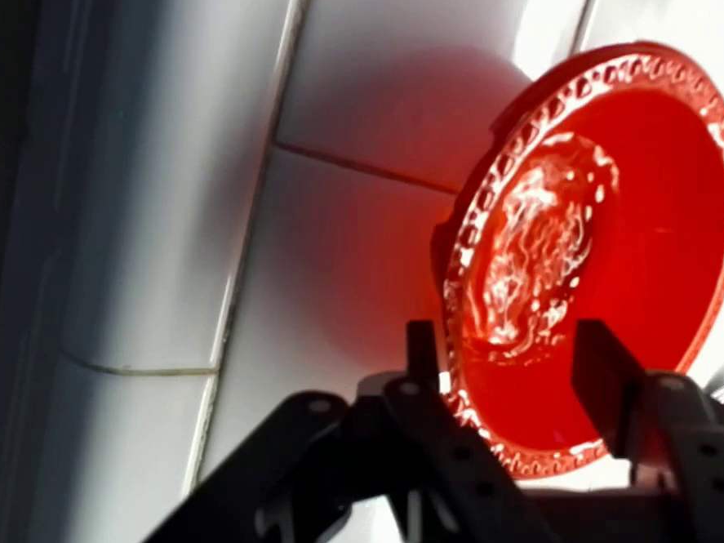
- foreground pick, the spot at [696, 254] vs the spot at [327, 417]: the spot at [327, 417]
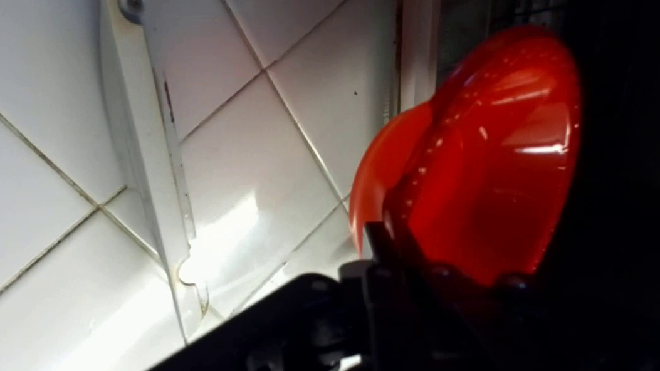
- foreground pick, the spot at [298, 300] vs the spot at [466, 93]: the spot at [298, 300]
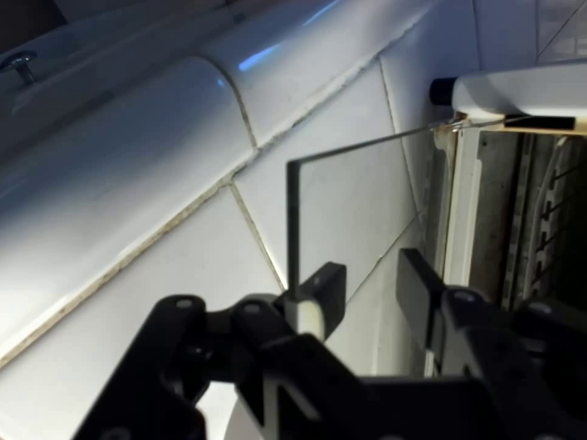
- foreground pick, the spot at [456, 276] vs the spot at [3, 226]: the spot at [3, 226]
